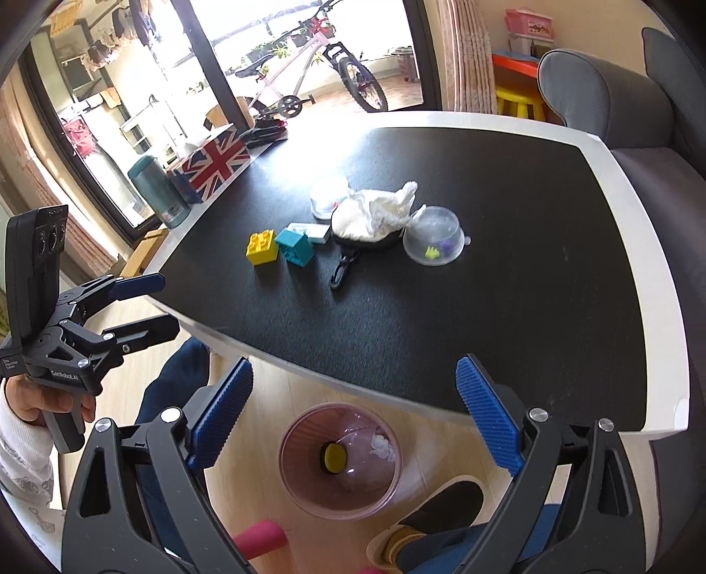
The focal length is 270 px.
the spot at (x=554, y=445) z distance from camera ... 51 mm
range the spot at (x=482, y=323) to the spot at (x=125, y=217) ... 2103 mm
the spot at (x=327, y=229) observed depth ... 292 mm
